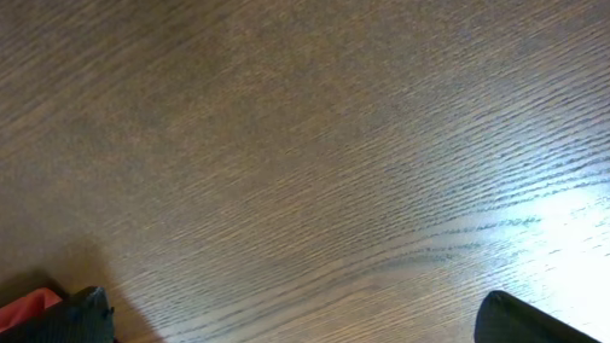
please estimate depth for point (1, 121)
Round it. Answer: Approximately 9 in.
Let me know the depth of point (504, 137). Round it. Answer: Approximately 8 in.
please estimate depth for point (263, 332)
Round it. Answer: Approximately 10 in.
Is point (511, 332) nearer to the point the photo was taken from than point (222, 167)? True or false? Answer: True.
